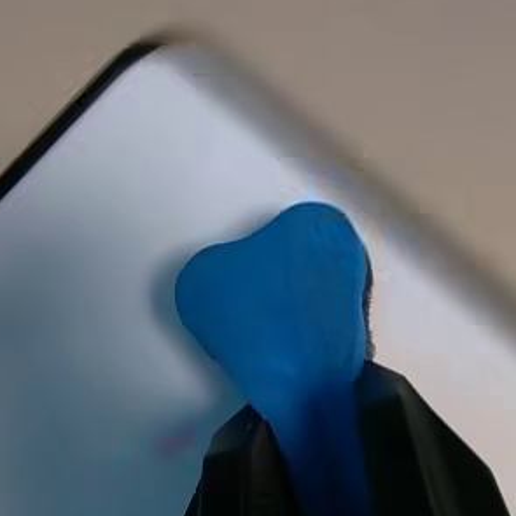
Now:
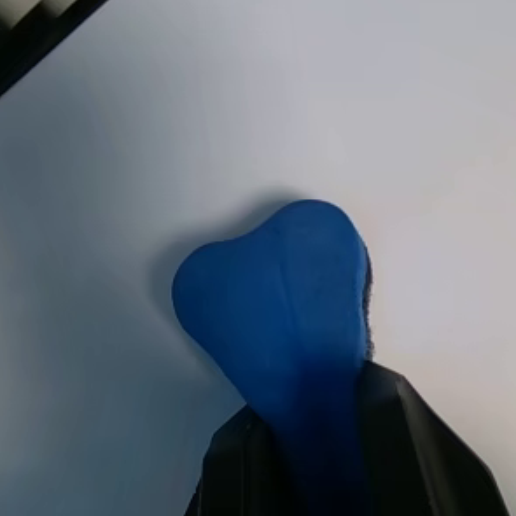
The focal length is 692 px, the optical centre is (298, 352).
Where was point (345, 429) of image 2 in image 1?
moved
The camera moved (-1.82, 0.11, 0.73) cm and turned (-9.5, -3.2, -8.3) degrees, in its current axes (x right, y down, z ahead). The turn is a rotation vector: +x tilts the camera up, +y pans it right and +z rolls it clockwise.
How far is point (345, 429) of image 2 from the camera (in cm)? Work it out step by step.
Match in image 1: it moved, so can't triangulate
Estimated depth: about 12.1 cm
